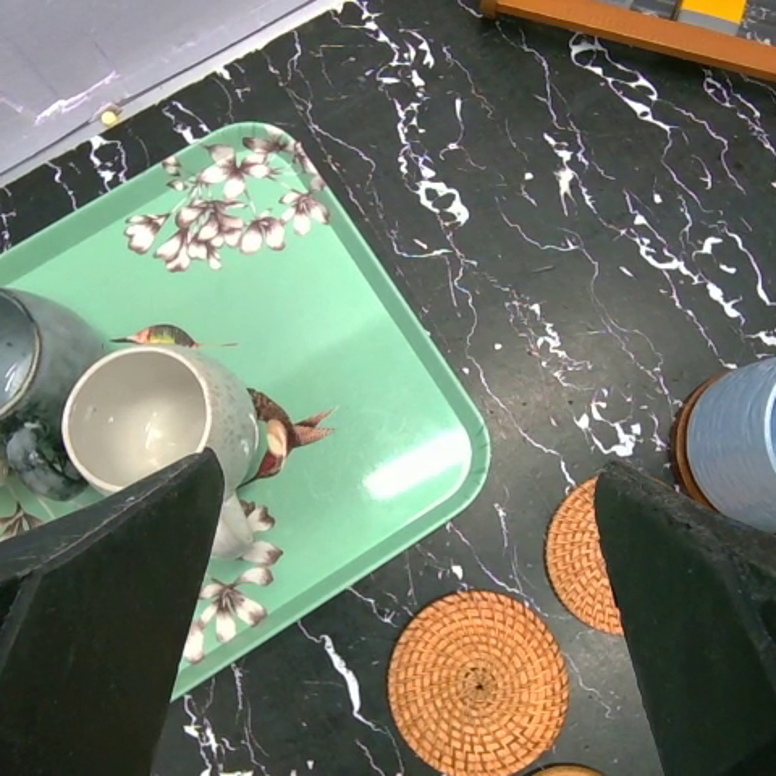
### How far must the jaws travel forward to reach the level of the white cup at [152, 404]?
6.5 inches

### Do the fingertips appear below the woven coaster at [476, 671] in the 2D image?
No

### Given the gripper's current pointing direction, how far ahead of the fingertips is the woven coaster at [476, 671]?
1.3 inches

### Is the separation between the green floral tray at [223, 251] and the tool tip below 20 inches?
Yes

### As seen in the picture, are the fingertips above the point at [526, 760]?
Yes

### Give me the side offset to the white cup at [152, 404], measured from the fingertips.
6.3 inches left

